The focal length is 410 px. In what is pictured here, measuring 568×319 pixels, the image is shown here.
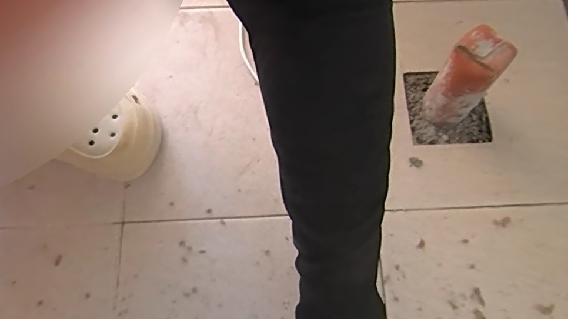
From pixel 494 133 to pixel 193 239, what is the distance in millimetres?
395

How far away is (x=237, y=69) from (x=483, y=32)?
0.30 m

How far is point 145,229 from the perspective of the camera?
485mm

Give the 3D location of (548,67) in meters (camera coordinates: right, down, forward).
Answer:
(0.344, -0.119, 0.531)

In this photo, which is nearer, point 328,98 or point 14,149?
point 328,98

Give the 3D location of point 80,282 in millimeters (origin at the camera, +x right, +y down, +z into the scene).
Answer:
(-230, 139, 465)

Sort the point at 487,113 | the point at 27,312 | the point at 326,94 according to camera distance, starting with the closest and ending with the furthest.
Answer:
the point at 326,94 < the point at 27,312 < the point at 487,113

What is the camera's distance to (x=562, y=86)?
0.53 metres

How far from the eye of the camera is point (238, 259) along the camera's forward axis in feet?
1.54

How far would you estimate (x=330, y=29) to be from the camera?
236 millimetres

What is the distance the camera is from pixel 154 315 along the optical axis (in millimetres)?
450

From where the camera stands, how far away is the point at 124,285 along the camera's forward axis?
463mm

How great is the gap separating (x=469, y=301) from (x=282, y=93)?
1.128 ft

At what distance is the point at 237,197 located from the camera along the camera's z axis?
1.644 ft

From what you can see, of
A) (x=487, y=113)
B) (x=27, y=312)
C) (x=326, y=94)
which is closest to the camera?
(x=326, y=94)

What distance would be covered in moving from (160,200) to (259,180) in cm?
12.1

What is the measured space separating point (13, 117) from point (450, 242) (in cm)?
56.0

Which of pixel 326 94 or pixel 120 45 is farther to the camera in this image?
pixel 120 45

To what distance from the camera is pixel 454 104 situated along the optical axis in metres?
0.47

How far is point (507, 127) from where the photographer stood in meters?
0.51

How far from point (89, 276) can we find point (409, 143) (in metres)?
0.41

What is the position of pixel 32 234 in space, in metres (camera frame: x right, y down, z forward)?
(-0.294, 0.087, 0.484)
